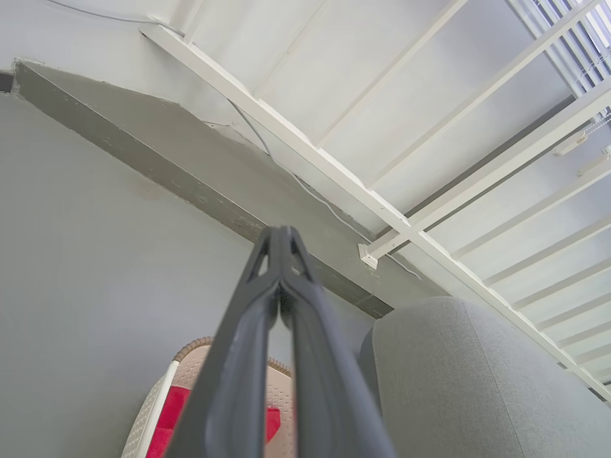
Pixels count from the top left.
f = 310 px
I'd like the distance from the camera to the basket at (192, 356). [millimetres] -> approx. 400 millimetres
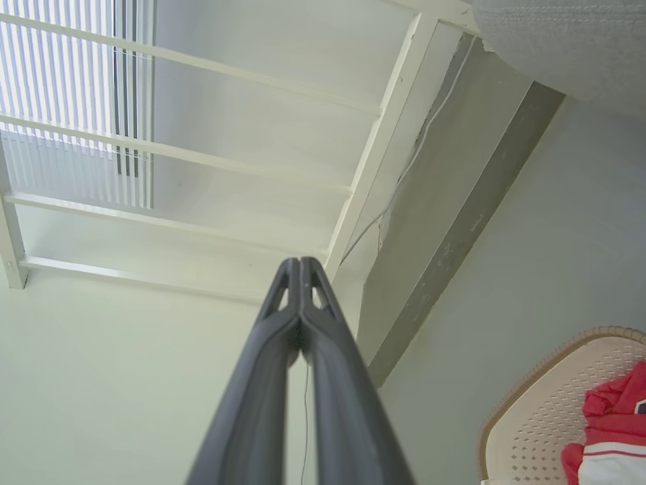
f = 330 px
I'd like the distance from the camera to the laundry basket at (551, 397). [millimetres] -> approx. 409 millimetres
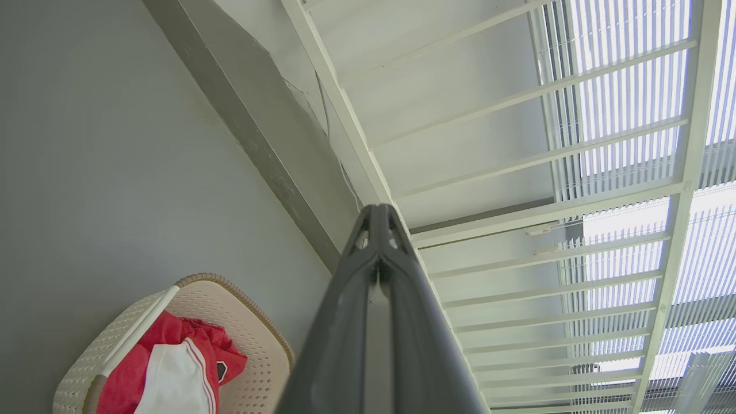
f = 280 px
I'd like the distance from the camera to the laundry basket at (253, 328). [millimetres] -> approx. 467 millimetres
